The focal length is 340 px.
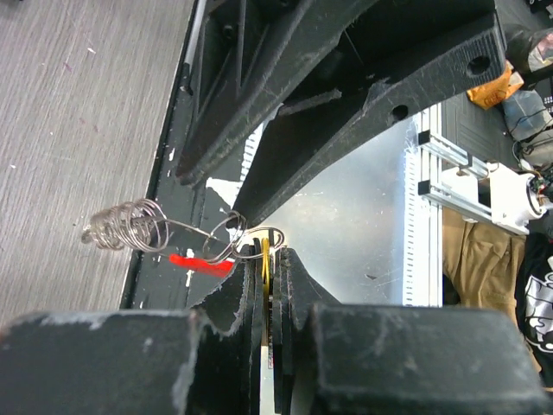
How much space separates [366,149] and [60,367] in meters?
0.640

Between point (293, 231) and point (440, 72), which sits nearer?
point (440, 72)

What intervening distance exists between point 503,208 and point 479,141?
2476mm

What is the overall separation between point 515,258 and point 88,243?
1.011m

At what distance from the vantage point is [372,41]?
0.451 ft

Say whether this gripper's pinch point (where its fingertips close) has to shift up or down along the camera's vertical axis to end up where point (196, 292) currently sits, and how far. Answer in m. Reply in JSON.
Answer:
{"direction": "down", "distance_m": 0.082}

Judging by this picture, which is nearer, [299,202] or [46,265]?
[46,265]

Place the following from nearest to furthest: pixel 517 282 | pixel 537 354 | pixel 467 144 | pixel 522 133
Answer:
1. pixel 537 354
2. pixel 517 282
3. pixel 467 144
4. pixel 522 133

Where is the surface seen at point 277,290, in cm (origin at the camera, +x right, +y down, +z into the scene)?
(0.0, 2.2, 9.3)

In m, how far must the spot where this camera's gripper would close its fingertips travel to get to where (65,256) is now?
0.287

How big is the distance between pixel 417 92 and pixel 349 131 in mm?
30

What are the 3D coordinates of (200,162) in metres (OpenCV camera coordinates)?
(-0.027, -0.016, 0.118)

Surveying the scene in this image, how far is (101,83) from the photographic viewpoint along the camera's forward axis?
0.386 meters

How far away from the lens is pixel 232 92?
0.126 metres

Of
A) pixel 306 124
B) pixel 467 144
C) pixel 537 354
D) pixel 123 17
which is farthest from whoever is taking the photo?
pixel 467 144

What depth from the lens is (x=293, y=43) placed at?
4.27 inches

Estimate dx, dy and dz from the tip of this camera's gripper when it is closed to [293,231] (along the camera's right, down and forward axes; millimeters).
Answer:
(27, 14, 356)

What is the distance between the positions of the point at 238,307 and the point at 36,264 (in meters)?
0.337

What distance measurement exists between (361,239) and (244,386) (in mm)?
543

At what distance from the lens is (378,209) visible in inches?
24.51

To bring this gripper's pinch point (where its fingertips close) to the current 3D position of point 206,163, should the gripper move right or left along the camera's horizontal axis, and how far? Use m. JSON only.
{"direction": "left", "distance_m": 0.022}

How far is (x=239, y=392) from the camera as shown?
63 millimetres

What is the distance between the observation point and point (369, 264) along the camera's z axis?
1.923ft

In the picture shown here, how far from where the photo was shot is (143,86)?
413 millimetres

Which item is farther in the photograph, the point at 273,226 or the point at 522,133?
the point at 522,133

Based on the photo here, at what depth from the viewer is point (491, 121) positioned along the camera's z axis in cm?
308.6

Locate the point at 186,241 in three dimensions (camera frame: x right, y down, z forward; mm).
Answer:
(-111, 39, 412)
